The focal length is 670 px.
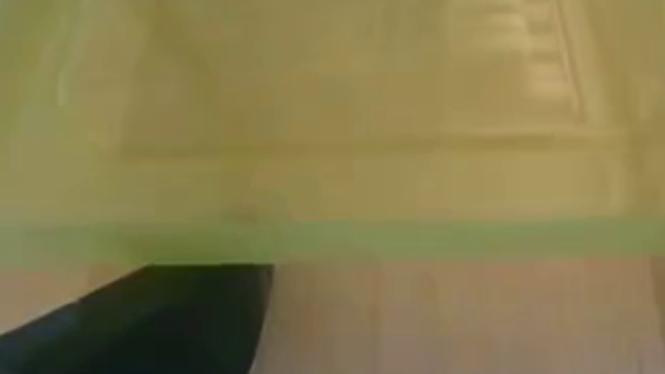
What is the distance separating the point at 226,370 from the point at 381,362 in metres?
0.024

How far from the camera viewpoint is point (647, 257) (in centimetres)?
10.4

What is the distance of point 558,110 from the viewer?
118 millimetres

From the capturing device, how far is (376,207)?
0.115 m

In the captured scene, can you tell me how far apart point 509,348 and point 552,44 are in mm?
60

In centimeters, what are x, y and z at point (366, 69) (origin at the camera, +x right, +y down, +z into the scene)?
(0.7, -2.3, 12.7)

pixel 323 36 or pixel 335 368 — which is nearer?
pixel 335 368

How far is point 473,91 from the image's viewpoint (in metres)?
0.122

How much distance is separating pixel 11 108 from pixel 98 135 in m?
0.019

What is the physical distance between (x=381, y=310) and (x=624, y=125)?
0.056m

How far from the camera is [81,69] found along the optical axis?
0.136m

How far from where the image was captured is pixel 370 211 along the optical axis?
0.115m

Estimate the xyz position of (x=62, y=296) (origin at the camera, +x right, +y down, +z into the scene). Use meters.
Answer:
(-0.043, 0.017, 0.118)

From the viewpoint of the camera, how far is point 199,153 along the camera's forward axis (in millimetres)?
124

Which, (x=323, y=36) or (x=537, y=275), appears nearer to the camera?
(x=537, y=275)

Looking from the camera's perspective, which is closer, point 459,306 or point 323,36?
point 459,306

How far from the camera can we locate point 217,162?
123 mm

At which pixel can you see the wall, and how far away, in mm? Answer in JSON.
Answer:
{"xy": [412, 222], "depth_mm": 112}
